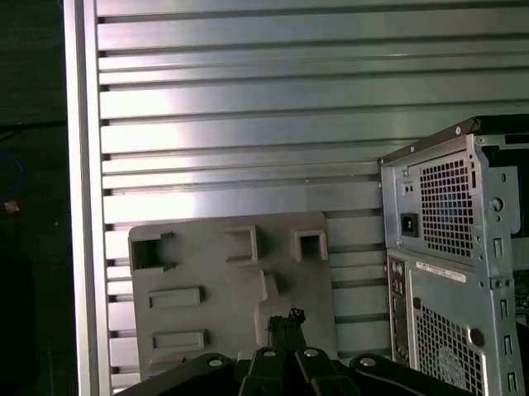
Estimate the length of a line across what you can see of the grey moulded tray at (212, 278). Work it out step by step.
Real size ≈ 21.4 cm
Edges: (135, 303), (331, 283)
Apparent size = √((331 − 135)² + (303 − 283)²) = 197 px
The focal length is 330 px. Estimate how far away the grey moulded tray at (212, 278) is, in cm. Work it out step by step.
Depth = focal length × real size / apparent size = 330 × 21.4 / 197 = 35.8 cm
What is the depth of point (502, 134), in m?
0.206
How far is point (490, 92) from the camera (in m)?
0.374
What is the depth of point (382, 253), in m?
0.368
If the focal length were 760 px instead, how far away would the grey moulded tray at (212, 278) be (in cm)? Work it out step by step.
Depth = focal length × real size / apparent size = 760 × 21.4 / 197 = 82.6 cm
